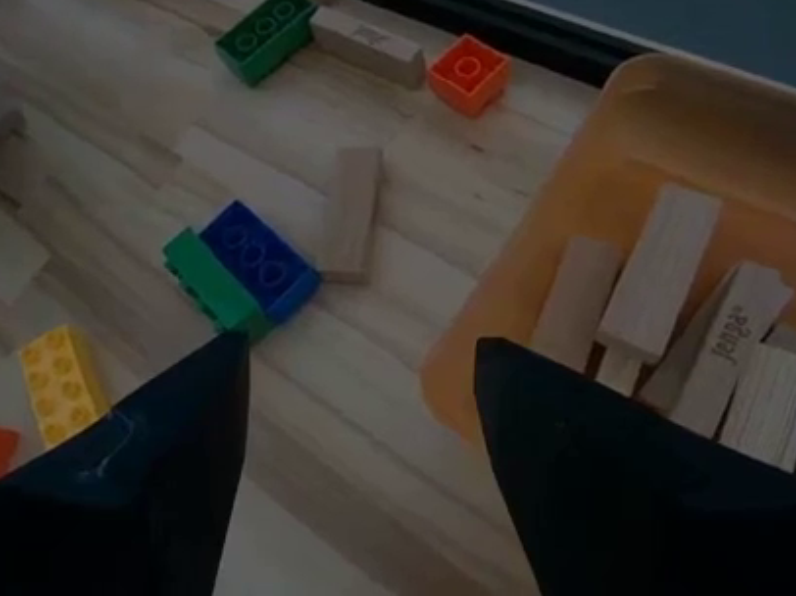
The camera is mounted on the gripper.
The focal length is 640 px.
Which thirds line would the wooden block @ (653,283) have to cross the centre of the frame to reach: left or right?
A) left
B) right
A
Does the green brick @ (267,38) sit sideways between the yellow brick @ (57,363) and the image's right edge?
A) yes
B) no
A
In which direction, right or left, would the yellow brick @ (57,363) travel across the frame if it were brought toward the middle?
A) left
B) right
B
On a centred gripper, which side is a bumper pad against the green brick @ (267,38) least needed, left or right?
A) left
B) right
B
